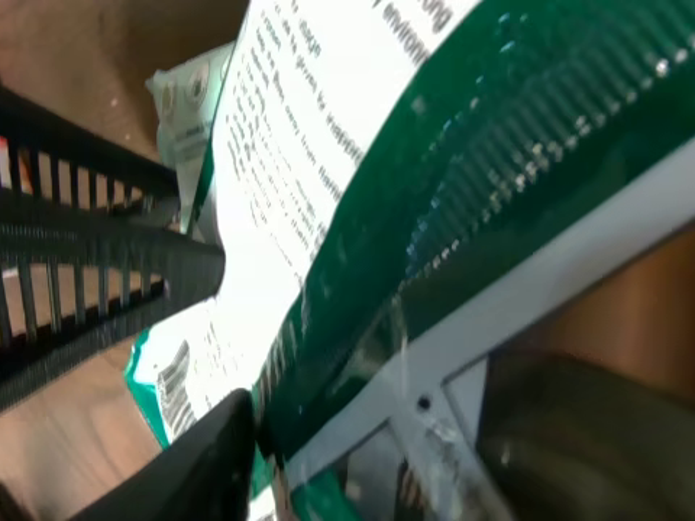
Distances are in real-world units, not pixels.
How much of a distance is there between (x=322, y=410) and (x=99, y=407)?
0.23m

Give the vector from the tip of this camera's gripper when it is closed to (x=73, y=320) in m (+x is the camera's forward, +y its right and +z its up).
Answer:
(0.019, -0.069, 0.020)

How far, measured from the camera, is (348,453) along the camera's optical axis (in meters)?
0.09

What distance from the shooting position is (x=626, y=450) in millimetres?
57

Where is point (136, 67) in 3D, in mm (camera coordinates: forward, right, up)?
(182, -80, 74)

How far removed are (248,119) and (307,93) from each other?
2.0 centimetres

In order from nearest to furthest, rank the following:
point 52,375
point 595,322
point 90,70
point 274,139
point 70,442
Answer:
point 595,322 < point 274,139 < point 52,375 < point 90,70 < point 70,442

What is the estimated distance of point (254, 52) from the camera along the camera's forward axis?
0.279ft

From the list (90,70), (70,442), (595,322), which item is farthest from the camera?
(70,442)

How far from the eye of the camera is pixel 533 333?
59mm

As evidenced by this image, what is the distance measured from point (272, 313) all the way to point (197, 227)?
0.05 meters

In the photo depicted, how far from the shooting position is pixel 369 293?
7.5 cm

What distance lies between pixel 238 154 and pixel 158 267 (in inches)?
1.39

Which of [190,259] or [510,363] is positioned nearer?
[510,363]

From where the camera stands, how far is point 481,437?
6.8 cm

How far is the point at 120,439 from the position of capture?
0.837ft

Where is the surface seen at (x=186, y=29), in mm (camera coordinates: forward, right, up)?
(155, -53, 76)

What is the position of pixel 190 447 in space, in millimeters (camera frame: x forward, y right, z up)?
(76, -25, -30)

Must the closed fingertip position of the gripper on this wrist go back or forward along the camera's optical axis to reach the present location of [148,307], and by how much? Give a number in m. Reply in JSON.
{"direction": "forward", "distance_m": 0.023}

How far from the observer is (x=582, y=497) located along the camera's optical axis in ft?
0.19

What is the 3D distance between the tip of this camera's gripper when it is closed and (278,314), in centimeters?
2.9

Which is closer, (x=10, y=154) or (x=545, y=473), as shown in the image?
(x=545, y=473)

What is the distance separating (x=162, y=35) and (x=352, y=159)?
13.1cm

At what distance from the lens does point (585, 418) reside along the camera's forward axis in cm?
5.9

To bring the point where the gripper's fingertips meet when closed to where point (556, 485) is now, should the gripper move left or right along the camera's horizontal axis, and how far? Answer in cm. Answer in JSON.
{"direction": "right", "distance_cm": 2.4}

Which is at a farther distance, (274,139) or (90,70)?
(90,70)

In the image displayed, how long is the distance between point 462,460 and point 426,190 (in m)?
0.04
